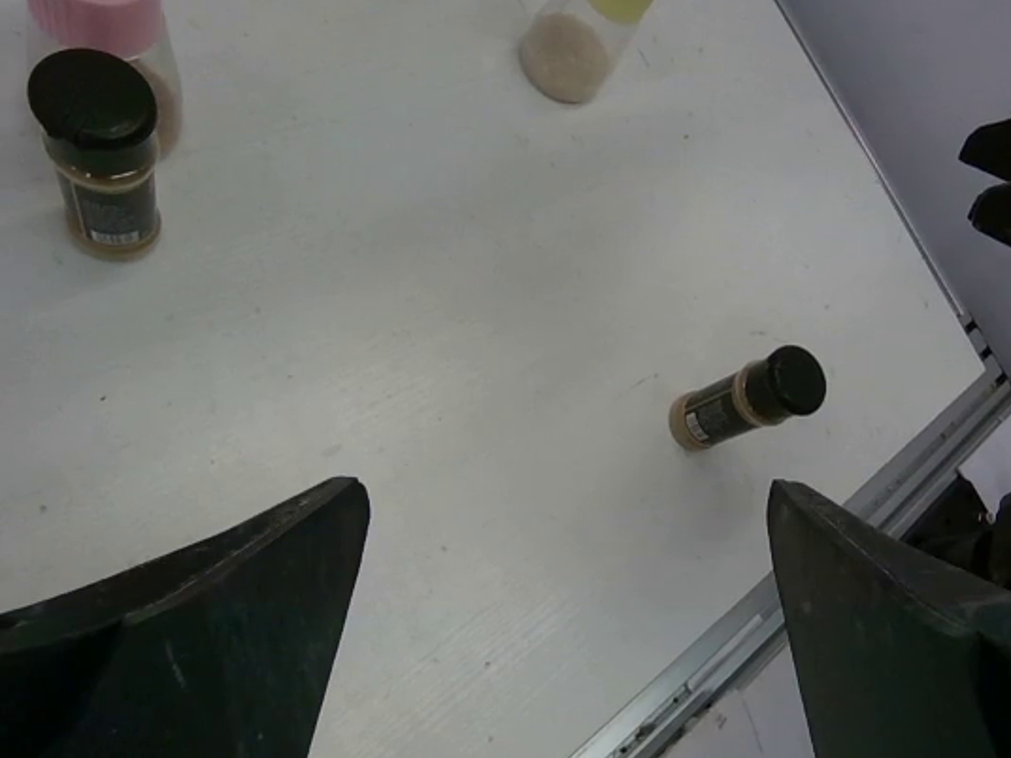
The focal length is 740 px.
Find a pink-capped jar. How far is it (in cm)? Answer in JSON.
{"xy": [99, 0], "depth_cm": 28.2}
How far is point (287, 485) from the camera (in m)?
0.371
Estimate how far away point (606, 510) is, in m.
0.453
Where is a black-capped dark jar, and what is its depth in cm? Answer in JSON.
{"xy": [778, 387], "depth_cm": 40.4}
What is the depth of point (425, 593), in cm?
39.0
